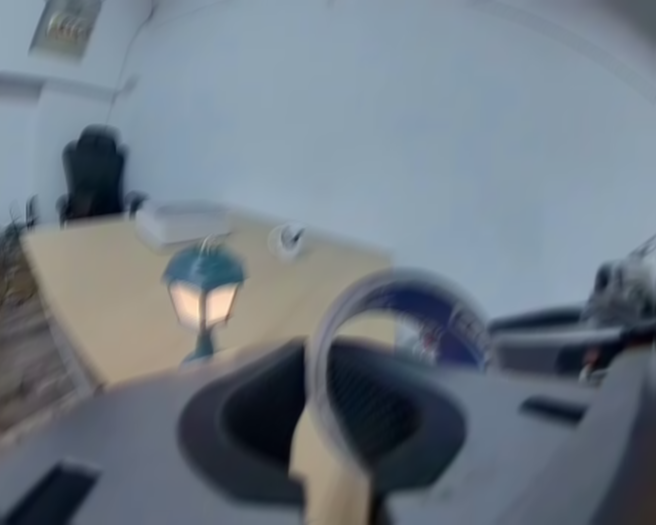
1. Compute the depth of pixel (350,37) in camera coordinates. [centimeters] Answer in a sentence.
Pixel (350,37) appears at a camera distance of 76.1 cm.
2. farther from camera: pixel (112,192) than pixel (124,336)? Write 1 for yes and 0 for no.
1
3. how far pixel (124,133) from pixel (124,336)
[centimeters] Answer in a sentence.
Pixel (124,133) and pixel (124,336) are 212.5 cm apart.
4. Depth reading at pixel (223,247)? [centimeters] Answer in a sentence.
In camera coordinates, pixel (223,247) has a depth of 66.6 cm.
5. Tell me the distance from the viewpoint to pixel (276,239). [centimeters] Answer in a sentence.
From the look of it, pixel (276,239) is 71.1 cm from the camera.
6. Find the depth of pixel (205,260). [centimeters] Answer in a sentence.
Relative to the camera, pixel (205,260) sits at a depth of 18.5 cm.
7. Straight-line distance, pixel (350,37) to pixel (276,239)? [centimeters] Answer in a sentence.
The distance from pixel (350,37) to pixel (276,239) is 106.1 cm.
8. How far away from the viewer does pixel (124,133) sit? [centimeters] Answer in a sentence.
The distance between the lens and pixel (124,133) is 126.3 cm.
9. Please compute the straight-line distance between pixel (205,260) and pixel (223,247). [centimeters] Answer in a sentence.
As the crow flies, pixel (205,260) to pixel (223,247) is 53.2 cm.
